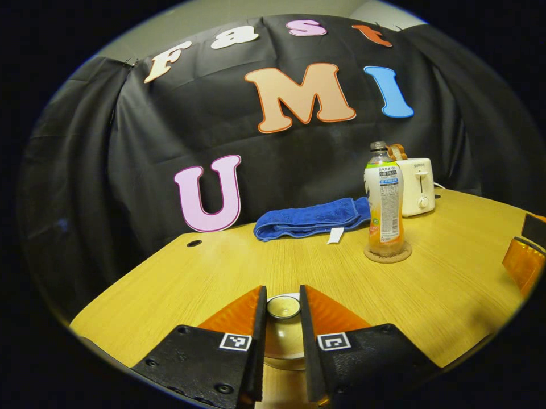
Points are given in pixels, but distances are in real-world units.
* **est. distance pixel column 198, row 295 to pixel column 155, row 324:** 0.102 m
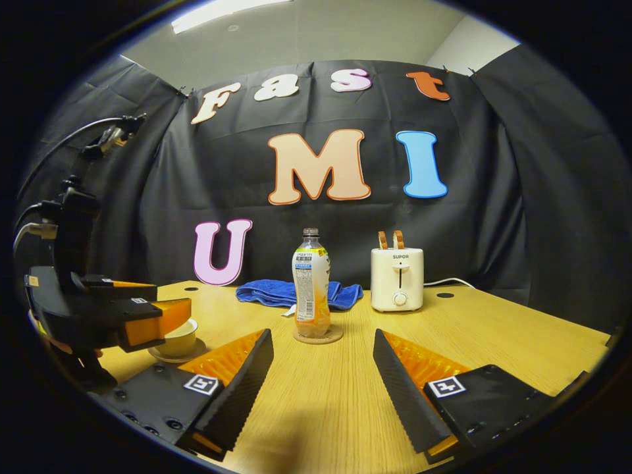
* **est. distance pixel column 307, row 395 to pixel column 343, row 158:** 0.782 m
